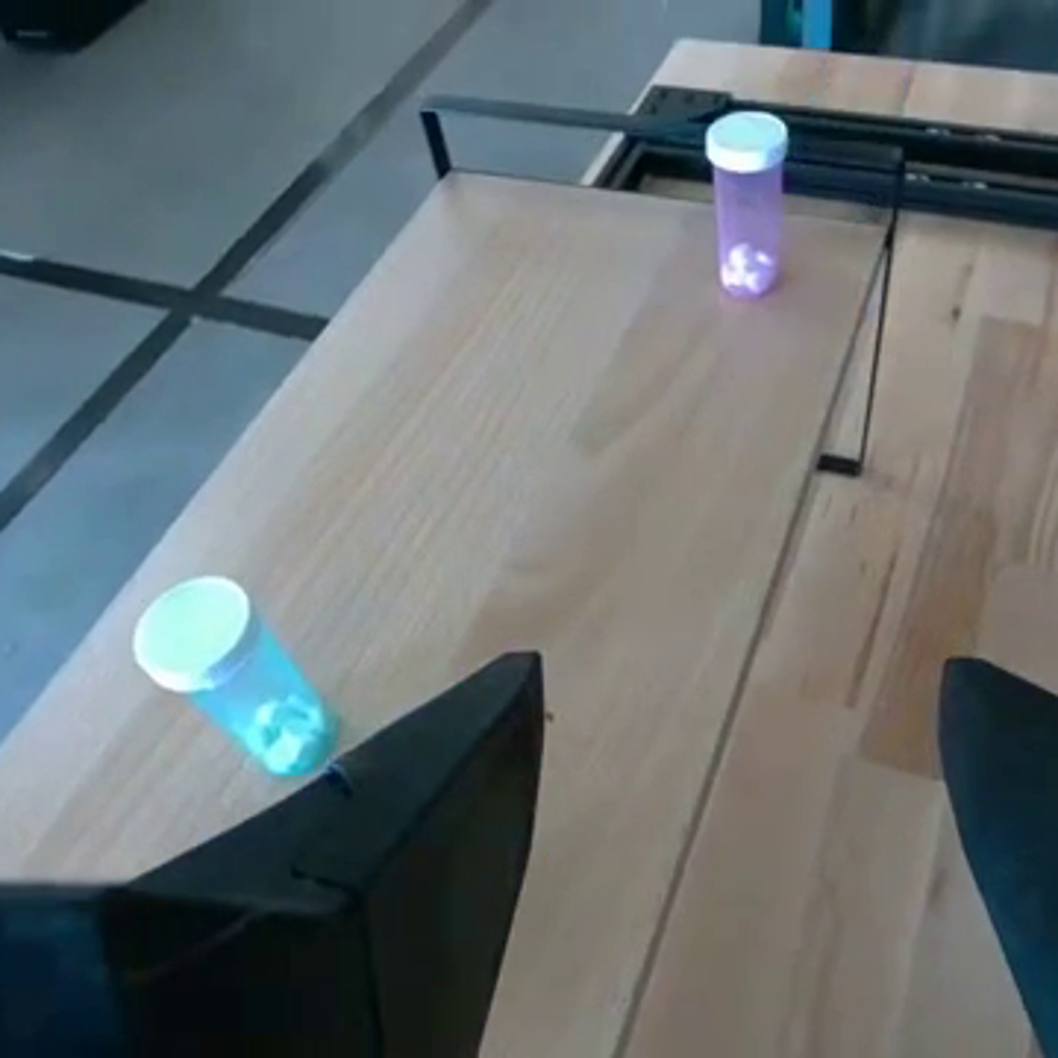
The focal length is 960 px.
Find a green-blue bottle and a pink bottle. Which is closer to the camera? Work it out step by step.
Green-blue bottle: at (227, 677), depth ≈ 21.4 cm
Pink bottle: at (747, 201), depth ≈ 33.3 cm
Depths: 21.4 < 33.3
Closer: green-blue bottle
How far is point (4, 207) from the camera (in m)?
2.187
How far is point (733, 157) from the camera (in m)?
0.323
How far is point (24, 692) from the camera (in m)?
1.417
